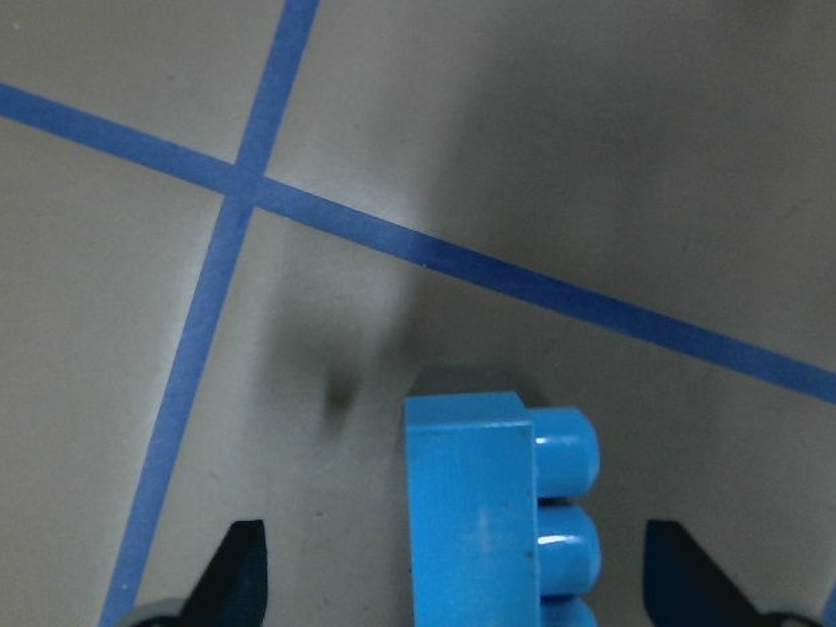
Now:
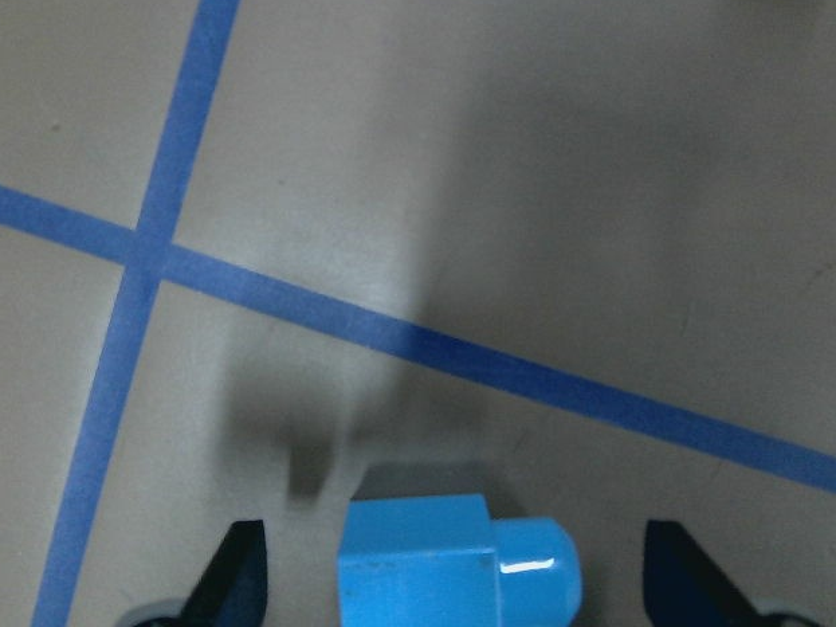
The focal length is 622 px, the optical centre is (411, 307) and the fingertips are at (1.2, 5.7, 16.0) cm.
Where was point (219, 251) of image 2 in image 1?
[303, 184]
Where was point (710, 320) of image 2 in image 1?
[706, 245]
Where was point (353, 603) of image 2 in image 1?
[418, 465]
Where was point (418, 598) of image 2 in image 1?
[469, 463]
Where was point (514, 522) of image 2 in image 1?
[544, 410]
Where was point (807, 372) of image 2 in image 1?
[782, 290]
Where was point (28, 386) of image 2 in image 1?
[139, 298]
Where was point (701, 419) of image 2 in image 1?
[697, 329]
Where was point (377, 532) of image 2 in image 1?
[435, 413]
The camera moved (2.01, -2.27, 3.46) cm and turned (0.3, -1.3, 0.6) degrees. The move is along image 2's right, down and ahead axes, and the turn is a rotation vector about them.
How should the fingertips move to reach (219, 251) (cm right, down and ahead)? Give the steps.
In image 1: (303, 184)
Lens distortion: small
Corrected for the turn = (303, 184) rotated by (-0.3, 1.3, -0.6) degrees = (316, 189)
Shift in x = 316 - 219 = 97 px
Pixels from centre = 316 - 411 = -95 px
Depth = (focal length * move right - pixels from centre * move ahead) / shift = (622 * 2.01 - (-95) * 3.46) / 97 = (1250.22 - (-328.7)) / 97 = 1578.92 / 97 = 16.3 cm
Right of the camera = (x - centre x) * depth / focal length = (219 - 411) * 16.3 / 622 = -5.0 cm
Down from the camera = (y - centre y) * depth / focal length = (251 - 307) * 16.3 / 622 = -1.5 cm
Offset = (right, down, depth) - fingertips = (-5.0, -1.5, 16.3) - (1.2, 5.7, 16.0) = (-6.2, -7.2, 0.3) cm
Between the fingers? no
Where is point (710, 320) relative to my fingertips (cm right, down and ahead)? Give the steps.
In image 1: (706, 245)
Lens distortion: small
Corrected for the turn = (706, 245) rotated by (-0.3, 1.3, -0.6) degrees = (723, 244)
Shift in y = 244 - 320 = -76 px
Pixels from centre = 244 - 307 = -63 px
Depth = (focal length * move down - pixels from centre * move ahead) / shift = (622 * (-2.27) - (-63) * 3.46) / (-76) = (-1411.94 - (-217.98)) / (-76) = -1193.96 / (-76) = 15.7 cm
Right of the camera = (x - centre x) * depth / focal length = (710 - 411) * 15.7 / 622 = 7.5 cm
Down from the camera = (y - centre y) * depth / focal length = (320 - 307) * 15.7 / 622 = 0.3 cm
Offset = (right, down, depth) - fingertips = (7.5, 0.3, 15.7) - (1.2, 5.7, 16.0) = (6.3, -5.4, -0.3) cm
Between the fingers? no
